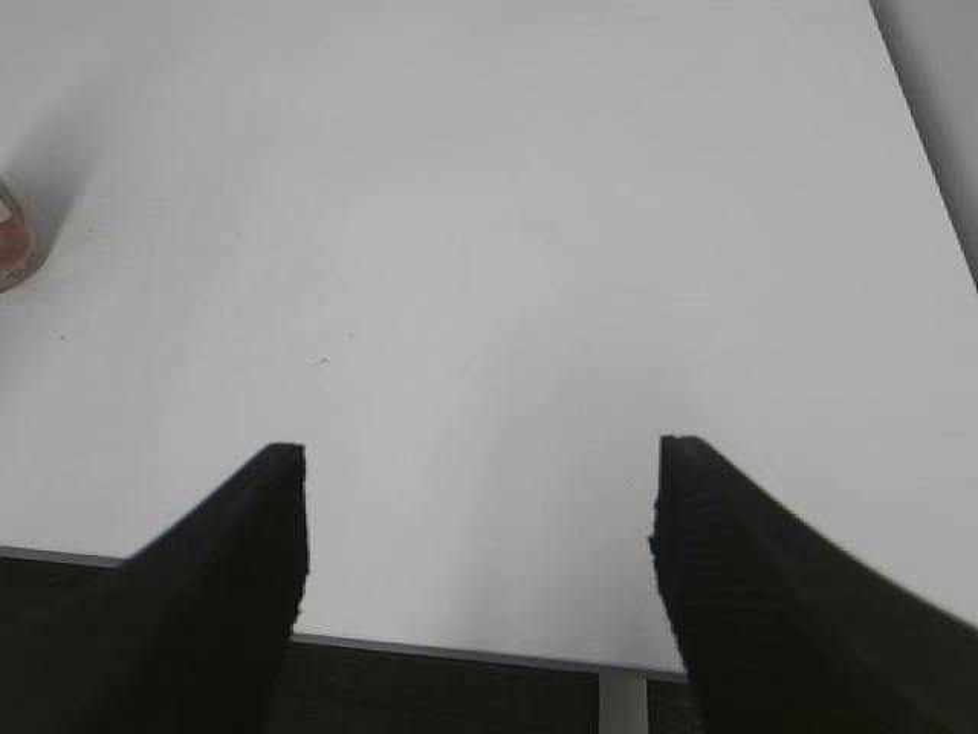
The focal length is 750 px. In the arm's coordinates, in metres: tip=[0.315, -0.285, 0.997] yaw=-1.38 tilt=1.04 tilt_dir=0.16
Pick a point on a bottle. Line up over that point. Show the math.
Bottle: pixel (22, 256)
Spot straight below the gripper: (451, 722)
Error right in the image ≈ -0.228 m
Error up in the image ≈ 0.222 m
Image right, in the arm's axes = (cos(yaw), sin(yaw)) = (cos(-1.38), sin(-1.38)) = (0.190, -0.982)
Image up, in the arm's axes = (-sin(yaw), cos(yaw)) = (0.982, 0.190)
Move = error right × image right + error up × image up = -0.228 × (0.190, -0.982) + 0.222 × (0.982, 0.190) = (0.175, 0.266) m
New position = tip + move = (0.315, -0.285) + (0.175, 0.266) = (0.490, -0.019) m
Length of the move = √(0.175² + 0.266²) = 0.318 m
Lined up before the move (within 0.02 m)? 0.318 ≥ 0.02, so no
